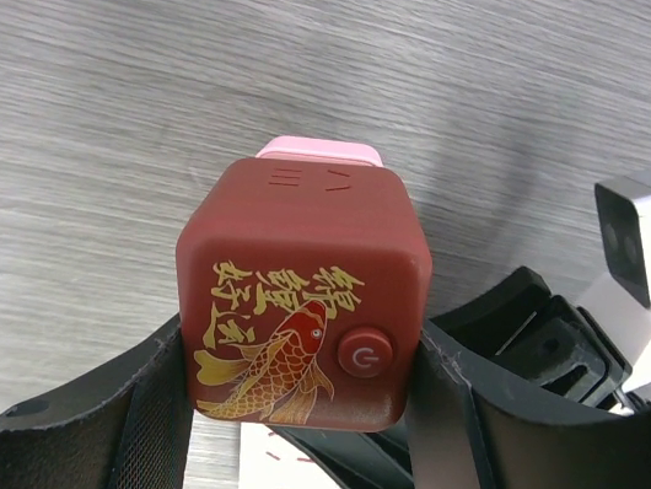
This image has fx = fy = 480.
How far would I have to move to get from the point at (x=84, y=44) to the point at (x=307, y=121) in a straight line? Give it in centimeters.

10.1 centimeters

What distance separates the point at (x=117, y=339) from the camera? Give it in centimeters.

23.5 centimeters

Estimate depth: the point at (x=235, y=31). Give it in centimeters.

21.3 centimeters

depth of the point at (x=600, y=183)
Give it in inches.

7.3 inches

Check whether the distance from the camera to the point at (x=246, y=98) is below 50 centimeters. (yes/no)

yes

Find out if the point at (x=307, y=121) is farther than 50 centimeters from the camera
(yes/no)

no

